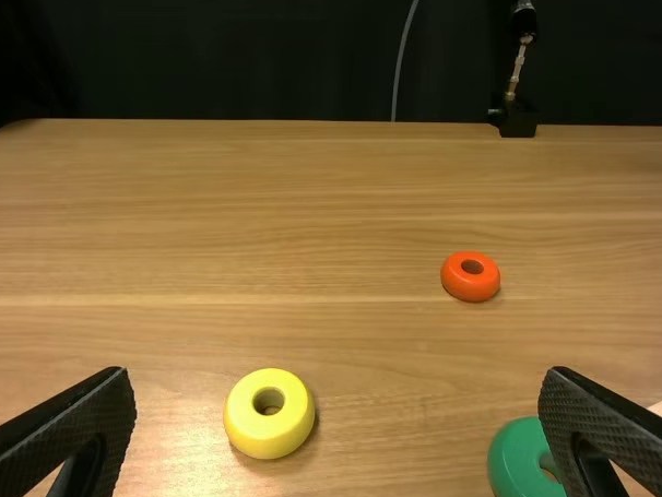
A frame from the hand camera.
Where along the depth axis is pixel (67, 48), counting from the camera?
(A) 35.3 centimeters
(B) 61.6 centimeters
B
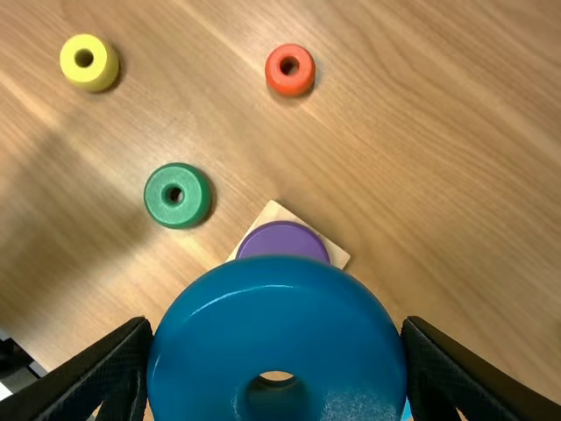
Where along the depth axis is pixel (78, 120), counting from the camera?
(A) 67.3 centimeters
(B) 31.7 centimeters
B
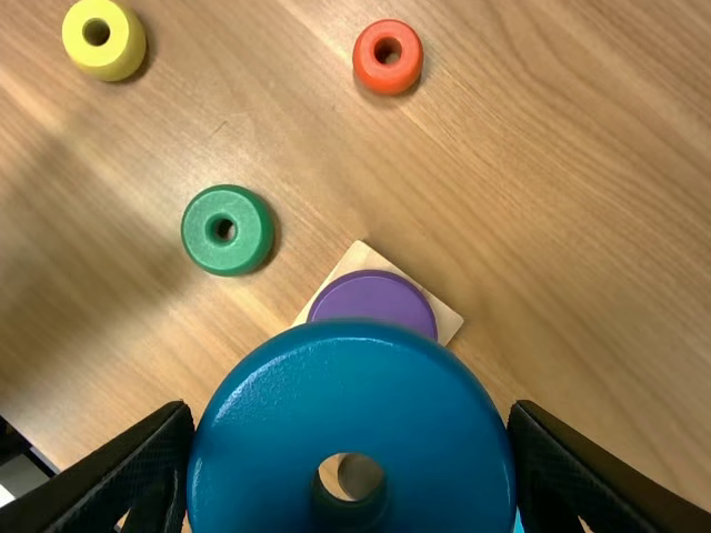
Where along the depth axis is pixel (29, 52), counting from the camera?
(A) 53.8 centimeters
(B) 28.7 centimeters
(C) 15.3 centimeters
B
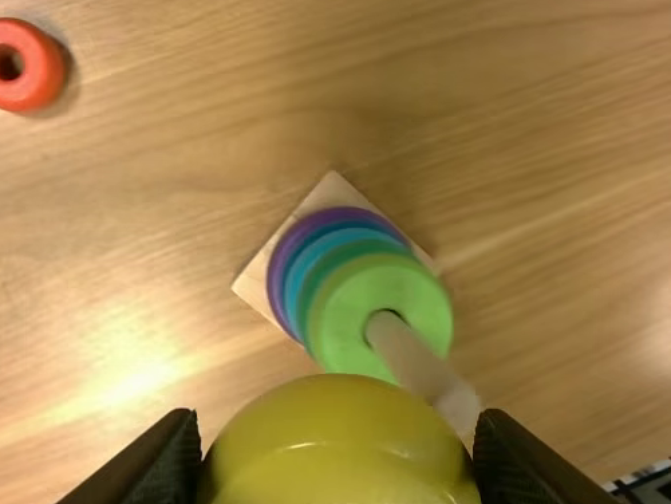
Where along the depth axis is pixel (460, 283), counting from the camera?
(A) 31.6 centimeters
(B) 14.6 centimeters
A
